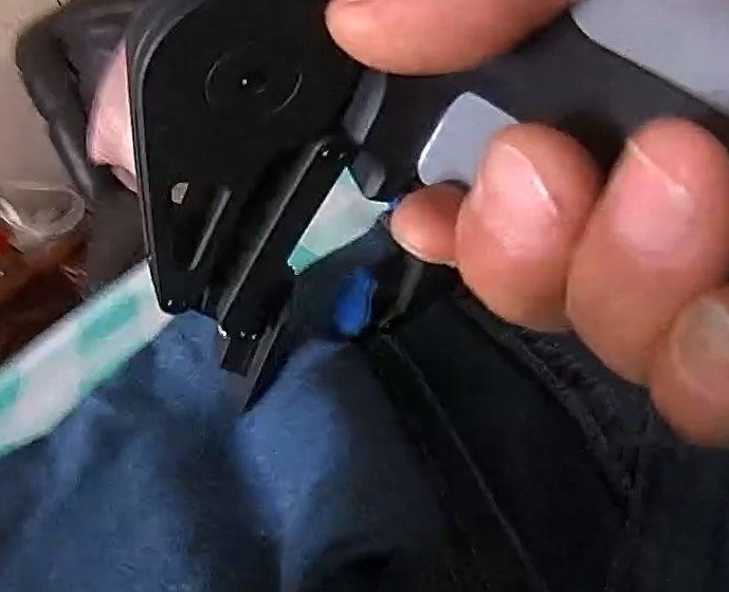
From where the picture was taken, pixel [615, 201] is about 0.08 m away.
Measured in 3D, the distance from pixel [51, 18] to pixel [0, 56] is 0.21 m.
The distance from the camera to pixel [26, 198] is 1.18 m.
